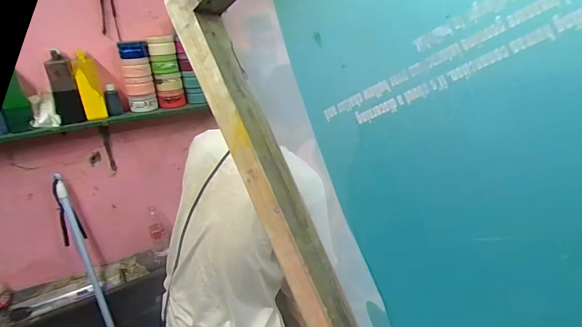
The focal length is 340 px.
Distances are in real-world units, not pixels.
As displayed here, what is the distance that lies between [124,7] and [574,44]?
126.3cm

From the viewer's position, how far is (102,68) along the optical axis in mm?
1105

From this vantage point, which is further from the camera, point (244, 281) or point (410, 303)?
point (244, 281)

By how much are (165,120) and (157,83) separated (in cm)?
22.2

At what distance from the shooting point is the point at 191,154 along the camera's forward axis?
0.87m

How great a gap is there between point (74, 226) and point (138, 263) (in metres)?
0.38

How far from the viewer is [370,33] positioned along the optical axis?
0.879 feet

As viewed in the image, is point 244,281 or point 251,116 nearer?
point 251,116

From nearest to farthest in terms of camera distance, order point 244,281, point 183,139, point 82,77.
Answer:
point 244,281 → point 82,77 → point 183,139

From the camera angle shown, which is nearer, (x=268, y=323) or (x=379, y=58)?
(x=379, y=58)

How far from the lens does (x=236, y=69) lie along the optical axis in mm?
324

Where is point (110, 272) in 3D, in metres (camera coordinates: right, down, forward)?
(-0.763, 0.462, 1.446)

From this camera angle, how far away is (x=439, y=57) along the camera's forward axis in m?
0.24

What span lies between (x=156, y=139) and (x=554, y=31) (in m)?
1.35

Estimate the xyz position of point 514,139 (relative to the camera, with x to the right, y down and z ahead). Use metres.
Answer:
(0.156, -0.017, 0.240)

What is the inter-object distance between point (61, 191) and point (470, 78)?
1.28 m

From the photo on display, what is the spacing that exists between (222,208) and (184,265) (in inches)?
7.20

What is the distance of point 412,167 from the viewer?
0.28 meters

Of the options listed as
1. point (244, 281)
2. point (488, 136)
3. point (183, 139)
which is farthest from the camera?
point (183, 139)

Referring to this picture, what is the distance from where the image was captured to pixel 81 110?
3.462ft

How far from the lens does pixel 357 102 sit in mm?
284

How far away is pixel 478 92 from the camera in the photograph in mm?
240

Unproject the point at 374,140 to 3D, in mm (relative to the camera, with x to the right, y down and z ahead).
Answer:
(69, -19, 283)
